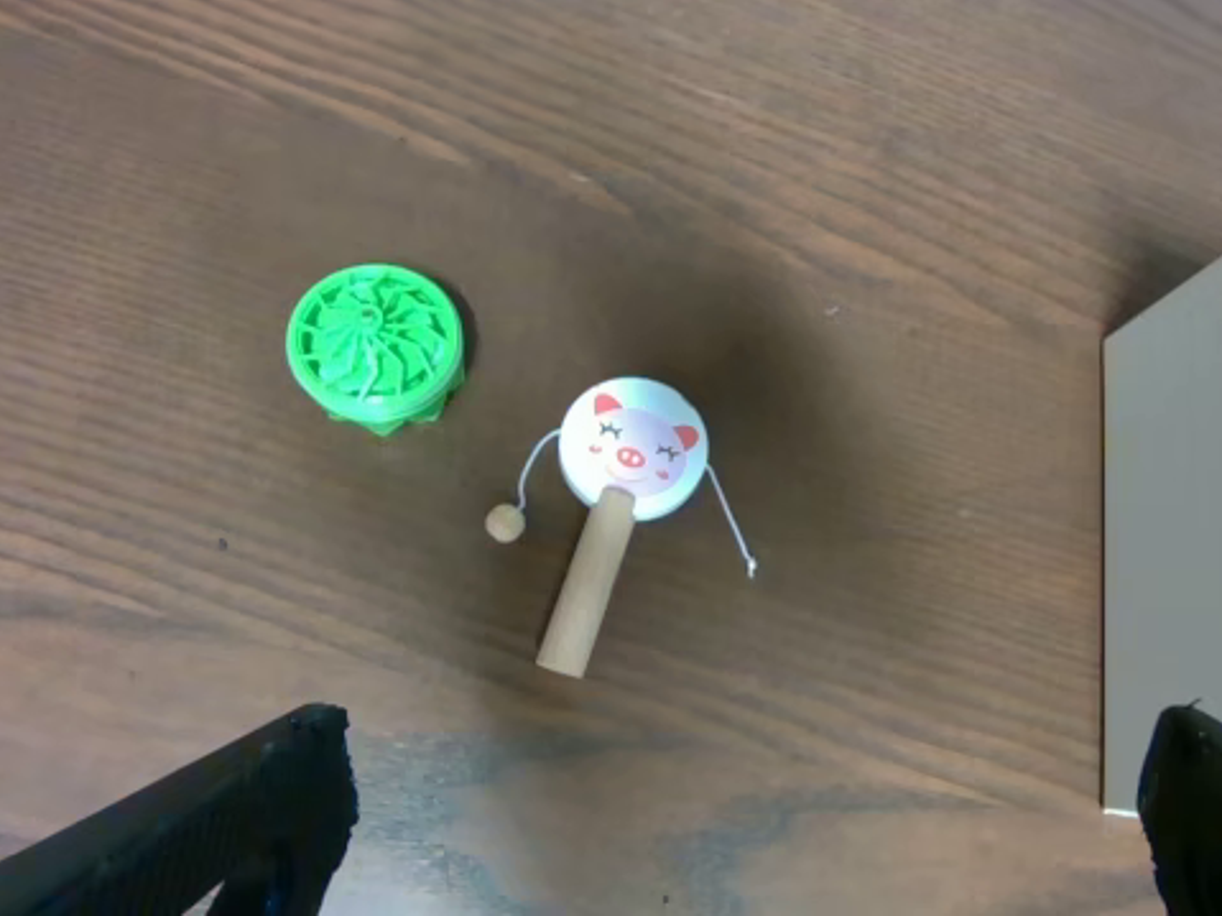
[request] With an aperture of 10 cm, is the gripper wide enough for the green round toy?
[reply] Yes
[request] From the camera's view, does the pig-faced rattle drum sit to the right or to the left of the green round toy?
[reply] Right
